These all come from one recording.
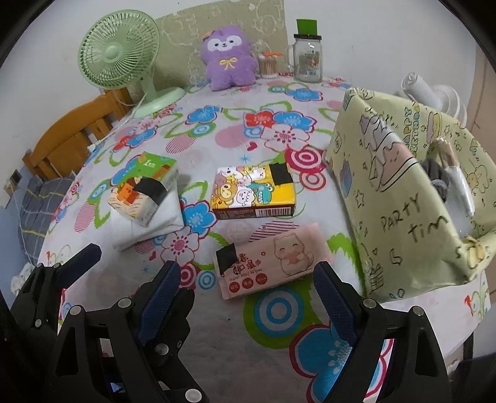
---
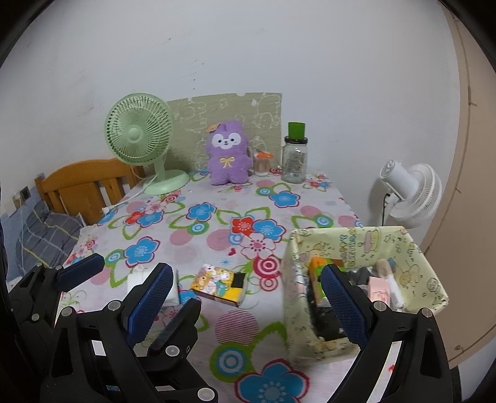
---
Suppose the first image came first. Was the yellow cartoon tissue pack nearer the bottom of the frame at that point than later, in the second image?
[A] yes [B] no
B

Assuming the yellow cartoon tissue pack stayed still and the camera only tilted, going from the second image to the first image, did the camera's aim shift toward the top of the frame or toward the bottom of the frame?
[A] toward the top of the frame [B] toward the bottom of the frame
B

